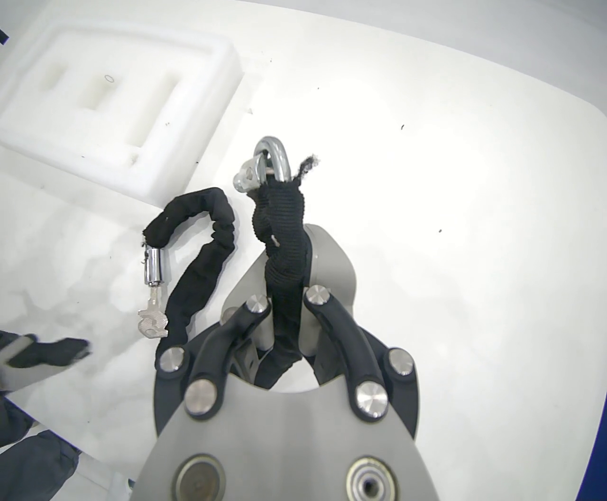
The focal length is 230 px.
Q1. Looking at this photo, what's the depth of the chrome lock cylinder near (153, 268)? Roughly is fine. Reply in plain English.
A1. The depth of the chrome lock cylinder near (153, 268) is 232 mm.

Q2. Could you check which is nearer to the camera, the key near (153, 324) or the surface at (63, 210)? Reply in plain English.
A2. In the comparison between the key near (153, 324) and the surface at (63, 210), the closer to the camera is the key near (153, 324).

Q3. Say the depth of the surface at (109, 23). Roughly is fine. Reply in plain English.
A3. The distance between the lens and the surface at (109, 23) is 265 mm.

